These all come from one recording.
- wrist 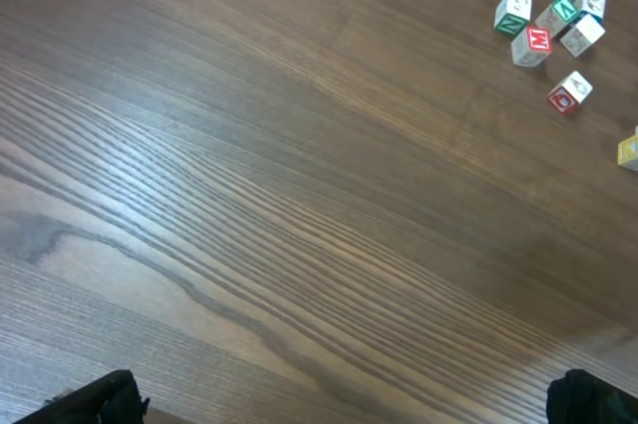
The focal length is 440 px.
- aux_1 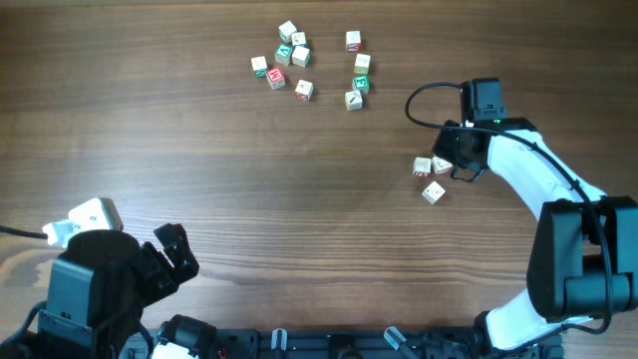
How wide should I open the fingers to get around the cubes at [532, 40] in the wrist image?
Approx. 4.3 cm
